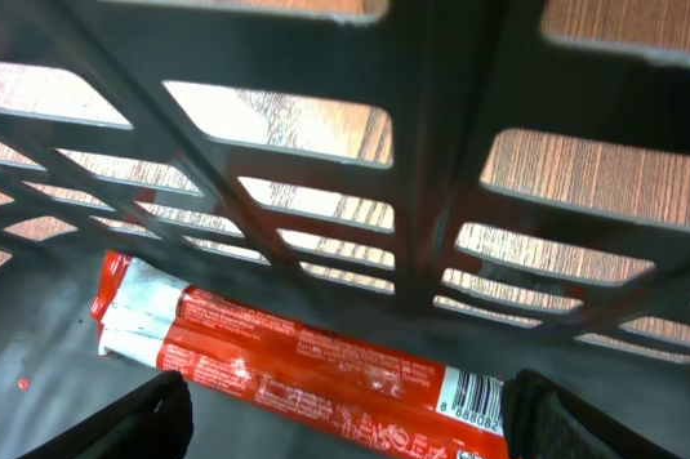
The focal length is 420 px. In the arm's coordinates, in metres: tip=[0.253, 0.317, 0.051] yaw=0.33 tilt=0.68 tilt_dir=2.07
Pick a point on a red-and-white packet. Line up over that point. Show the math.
Red-and-white packet: pixel (404, 405)
Spot straight below the gripper: (363, 370)
Error right in the picture ≈ 0.011 m
Error up in the picture ≈ -0.009 m
Picture right, in the arm's axes = (cos(yaw), sin(yaw)) = (cos(0.33), sin(0.33)) = (0.946, 0.324)
Picture up, in the arm's axes = (-sin(yaw), cos(yaw)) = (-0.324, 0.946)
Move = error right × picture right + error up × picture up = 0.011 × (0.946, 0.324) + (-0.009) × (-0.324, 0.946) = (0.013, -0.005) m
Goal = tip + move = (0.253, 0.317) + (0.013, -0.005) = (0.266, 0.312) m
Length of the move = √(0.013² + (-0.005)²) = 0.014 m
Lined up to begin with (within 0.02 m)? 0.014 < 0.02, so yes
